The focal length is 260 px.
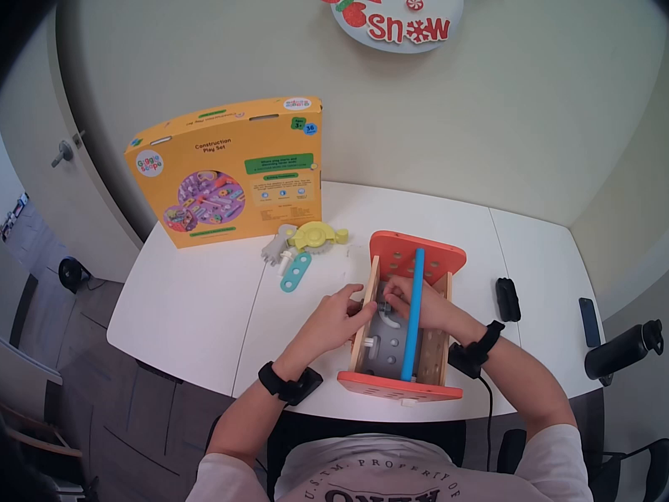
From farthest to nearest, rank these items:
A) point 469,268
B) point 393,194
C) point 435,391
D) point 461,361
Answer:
point 393,194
point 469,268
point 461,361
point 435,391

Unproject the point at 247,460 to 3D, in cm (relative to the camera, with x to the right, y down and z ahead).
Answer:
(-14.0, 31.1, 27.6)

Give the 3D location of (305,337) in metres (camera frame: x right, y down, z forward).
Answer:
(-0.043, 0.122, 0.350)

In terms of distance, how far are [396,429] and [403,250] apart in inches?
14.89

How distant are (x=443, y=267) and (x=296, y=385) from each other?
32.3 centimetres

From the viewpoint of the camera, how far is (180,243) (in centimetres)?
58.6

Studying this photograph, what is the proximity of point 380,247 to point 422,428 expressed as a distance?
1.375 ft

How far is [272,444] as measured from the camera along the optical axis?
0.49m

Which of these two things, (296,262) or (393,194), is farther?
(393,194)

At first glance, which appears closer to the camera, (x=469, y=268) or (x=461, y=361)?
(x=461, y=361)

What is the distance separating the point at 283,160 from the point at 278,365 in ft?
1.17

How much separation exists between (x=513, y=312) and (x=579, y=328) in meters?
0.32

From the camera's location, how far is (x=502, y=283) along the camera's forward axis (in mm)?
523

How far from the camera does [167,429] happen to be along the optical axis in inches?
32.78

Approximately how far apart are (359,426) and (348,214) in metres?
0.50

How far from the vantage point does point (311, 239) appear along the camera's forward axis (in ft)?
1.89

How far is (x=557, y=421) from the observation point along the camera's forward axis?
0.19 m

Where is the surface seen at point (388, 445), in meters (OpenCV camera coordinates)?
(0.097, 0.380, 0.390)

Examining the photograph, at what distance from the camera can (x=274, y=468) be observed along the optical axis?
0.44 metres

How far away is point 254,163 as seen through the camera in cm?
45.9

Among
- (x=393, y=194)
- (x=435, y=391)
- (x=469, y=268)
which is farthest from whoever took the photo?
(x=393, y=194)

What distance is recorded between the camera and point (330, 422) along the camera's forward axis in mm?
449

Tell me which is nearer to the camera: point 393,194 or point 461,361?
point 461,361
